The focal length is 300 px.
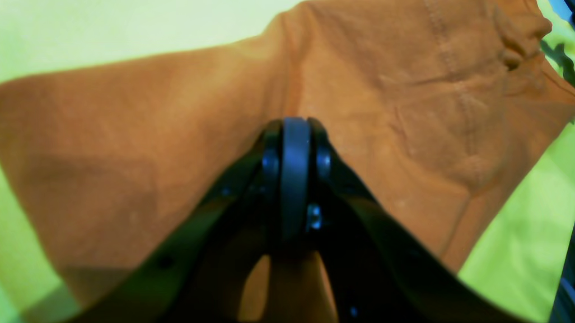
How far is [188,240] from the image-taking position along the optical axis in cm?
6.7

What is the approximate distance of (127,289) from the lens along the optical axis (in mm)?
55

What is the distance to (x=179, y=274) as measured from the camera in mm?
59

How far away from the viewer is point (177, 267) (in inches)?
2.38

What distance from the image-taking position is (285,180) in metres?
0.095

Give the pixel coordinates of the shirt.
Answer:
[417,103]

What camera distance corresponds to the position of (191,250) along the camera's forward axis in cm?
6.5

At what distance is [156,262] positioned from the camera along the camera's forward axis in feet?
0.203

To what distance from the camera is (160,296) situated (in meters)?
0.054

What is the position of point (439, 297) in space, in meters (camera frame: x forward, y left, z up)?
(0.053, -0.027, -0.024)
